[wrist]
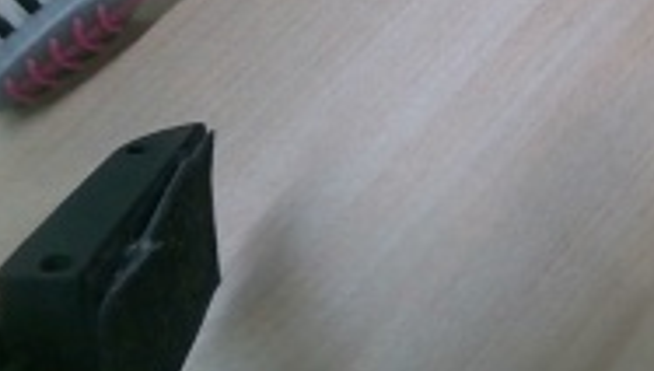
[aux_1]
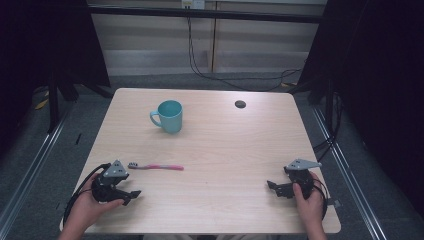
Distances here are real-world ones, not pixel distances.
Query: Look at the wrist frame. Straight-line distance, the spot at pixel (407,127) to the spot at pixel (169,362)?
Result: My estimate is 5.8 centimeters.
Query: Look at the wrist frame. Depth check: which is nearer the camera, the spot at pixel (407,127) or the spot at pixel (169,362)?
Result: Pretty sure it's the spot at pixel (169,362).
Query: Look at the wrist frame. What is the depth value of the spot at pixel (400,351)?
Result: 11.7 centimeters from the camera.
